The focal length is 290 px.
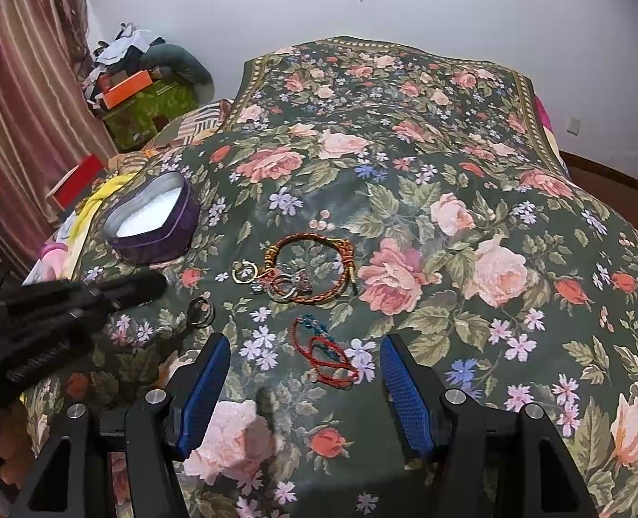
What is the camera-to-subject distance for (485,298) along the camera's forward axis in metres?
0.135

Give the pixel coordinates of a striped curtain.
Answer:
(8, 100)

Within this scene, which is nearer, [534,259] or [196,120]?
[534,259]

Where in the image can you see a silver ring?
[202, 310]

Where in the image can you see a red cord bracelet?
(325, 356)

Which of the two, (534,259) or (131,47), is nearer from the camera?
(534,259)

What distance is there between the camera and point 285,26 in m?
1.092

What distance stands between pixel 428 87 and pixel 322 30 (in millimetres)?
968

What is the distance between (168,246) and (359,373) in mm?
173

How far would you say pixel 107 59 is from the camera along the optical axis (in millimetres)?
951

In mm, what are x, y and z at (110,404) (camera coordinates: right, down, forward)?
(-138, 97, 137)

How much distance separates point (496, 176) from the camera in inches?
8.59

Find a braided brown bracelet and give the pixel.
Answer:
[311, 239]

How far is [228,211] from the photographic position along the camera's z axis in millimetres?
240

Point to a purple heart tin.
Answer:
(157,240)

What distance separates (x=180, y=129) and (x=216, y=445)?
113.0 cm

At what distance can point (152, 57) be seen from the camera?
104.7cm

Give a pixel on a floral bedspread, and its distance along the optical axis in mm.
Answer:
(451,156), 237 mm

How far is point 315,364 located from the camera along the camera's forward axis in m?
0.156

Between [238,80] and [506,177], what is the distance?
164.3 centimetres

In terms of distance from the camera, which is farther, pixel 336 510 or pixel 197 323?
pixel 197 323

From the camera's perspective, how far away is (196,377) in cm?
7.7

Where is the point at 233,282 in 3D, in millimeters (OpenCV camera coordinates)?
(-62, 17, 203)
